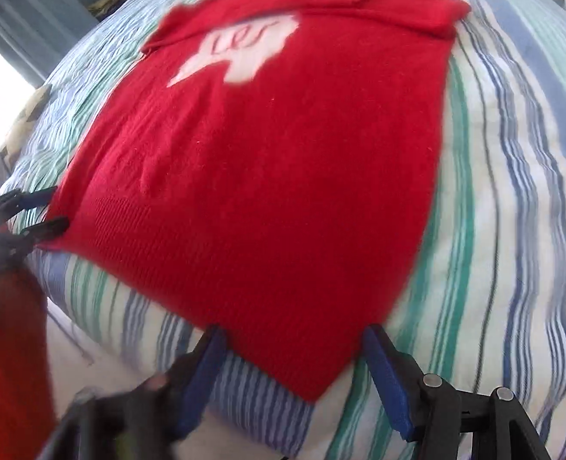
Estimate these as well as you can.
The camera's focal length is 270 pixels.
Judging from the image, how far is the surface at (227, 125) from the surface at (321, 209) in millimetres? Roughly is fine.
83 millimeters
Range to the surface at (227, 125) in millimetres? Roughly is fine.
153 millimeters
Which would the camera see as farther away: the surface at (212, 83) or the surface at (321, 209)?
The surface at (212, 83)
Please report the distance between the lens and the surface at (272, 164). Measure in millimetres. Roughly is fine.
134 millimeters
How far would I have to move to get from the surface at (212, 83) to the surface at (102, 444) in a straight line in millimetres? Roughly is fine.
219 millimeters
